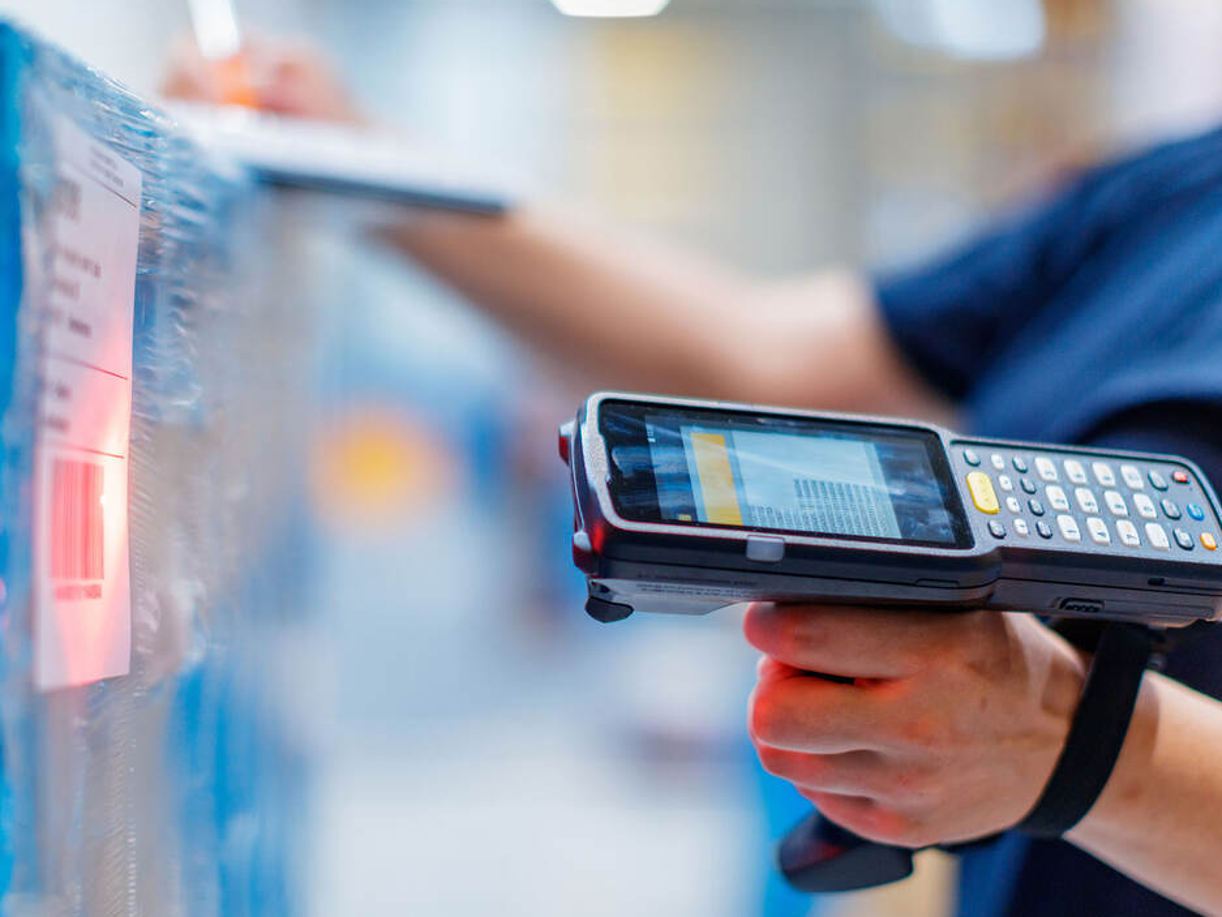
the scanner keypad at (1089, 501) distance from lens: 21.6 in
more distant of the point at (1034, 900) / the point at (1028, 802): the point at (1034, 900)
the handheld barcode scanner at (887, 539) z-depth: 20.2 in
